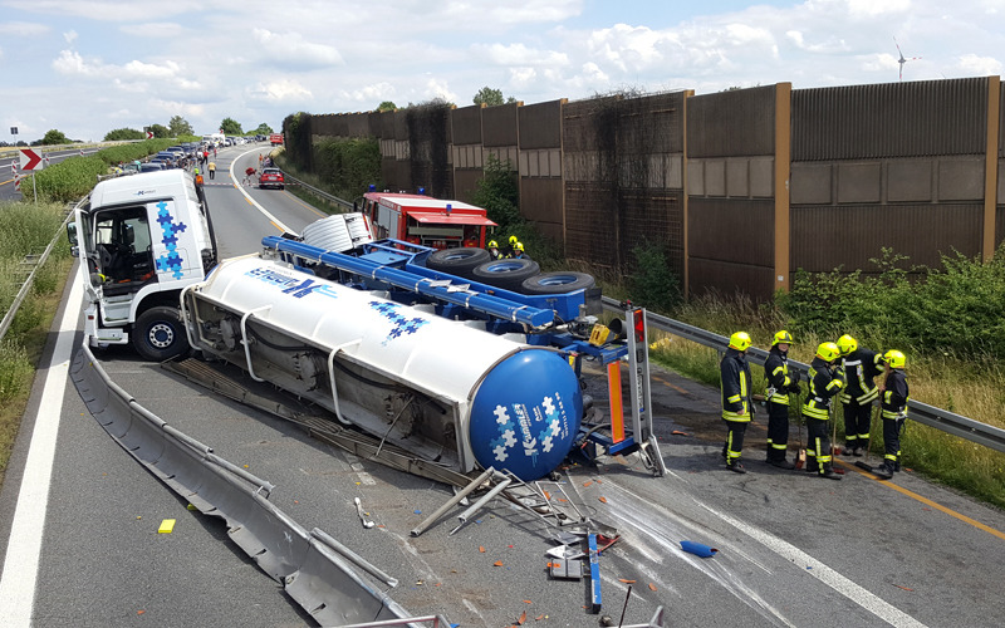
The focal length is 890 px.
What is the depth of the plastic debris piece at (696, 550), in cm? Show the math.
Endpoints: (679, 542), (716, 554)
True size ≈ 31.7 cm
Size in pixels = √((716 − 679)² + (554 − 542)²) = 39 px
Distance = focal length × true size ÷ size in pixels = 890 × 31.7 ÷ 39 = 723.4 cm
